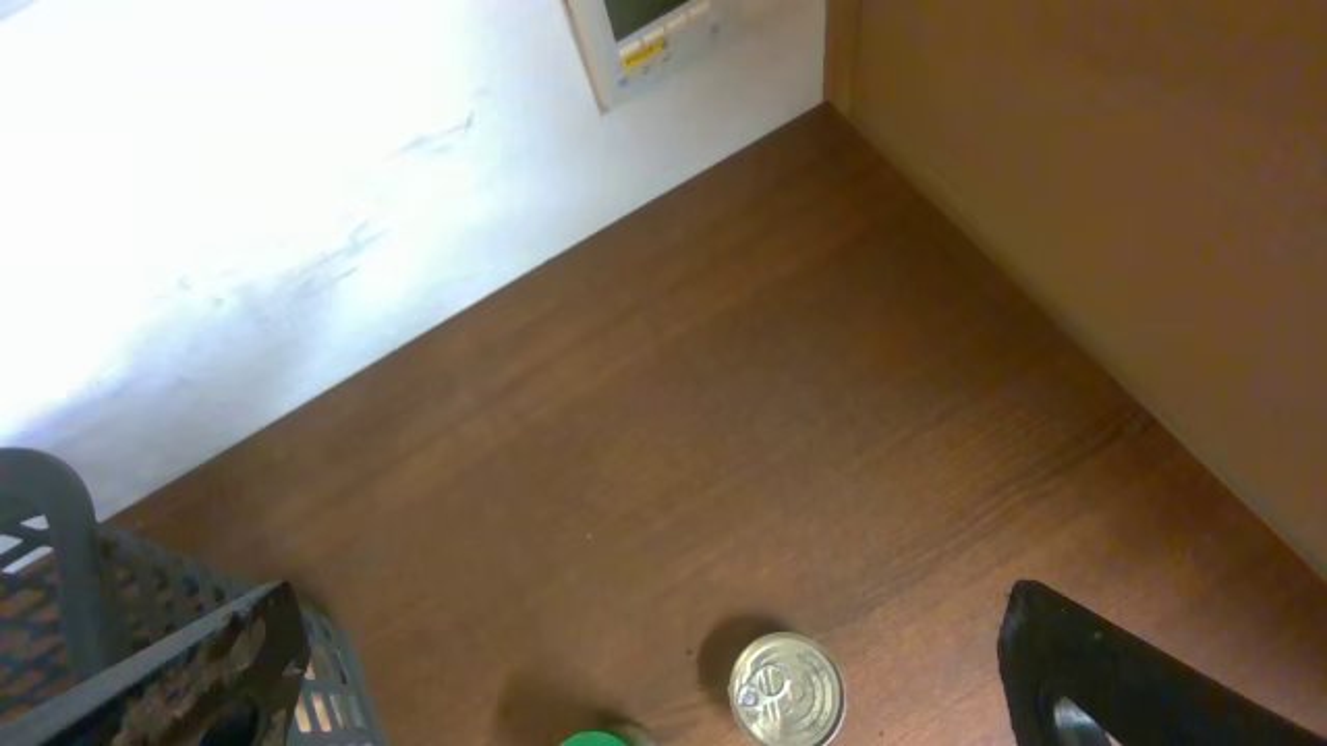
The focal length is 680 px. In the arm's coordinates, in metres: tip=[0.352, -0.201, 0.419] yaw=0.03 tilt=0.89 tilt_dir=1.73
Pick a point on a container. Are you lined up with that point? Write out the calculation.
Container: at (125, 620)
Where the gripper would land if lowered straight down: (754, 679)
Gap right in the picture ~ -0.271 m
Gap up in the picture ~ 0.018 m
Picture right, in the arm's axes = (cos(yaw), sin(yaw)) = (cos(0.03), sin(0.03)) = (1.000, 0.030)
Picture up, in the arm's axes = (-sin(yaw), cos(yaw)) = (-0.030, 1.000)
Move = gap right * picture right + gap up * picture up = -0.271 * (1.000, 0.030) + 0.018 * (-0.030, 1.000) = (-0.272, 0.010) m
Target = tip + move = (0.352, -0.201) + (-0.272, 0.010) = (0.080, -0.191) m
Distance to move = sqrt((-0.272)**2 + 0.010**2) = 0.272 m
Lined up (within 0.02 m)? 0.272 >= 0.02, so no
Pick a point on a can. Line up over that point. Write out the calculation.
Can: at (788, 686)
Where the gripper would land if lowered straight down: (754, 679)
Gap right in the picture ~ 0.023 m
Gap up in the picture ~ -0.005 m
Picture right, in the arm's axes = (cos(yaw), sin(yaw)) = (cos(0.03), sin(0.03)) = (1.000, 0.030)
Picture up, in the arm's axes = (-sin(yaw), cos(yaw)) = (-0.030, 1.000)
Move = gap right * picture right + gap up * picture up = 0.023 * (1.000, 0.030) + (-0.005) * (-0.030, 1.000) = (0.023, -0.004) m
Target = tip + move = (0.352, -0.201) + (0.023, -0.004) = (0.375, -0.205) m
Distance to move = sqrt(0.023**2 + (-0.004)**2) = 0.023 m
Lined up before moving (within 0.02 m)? 0.023 >= 0.02, so no
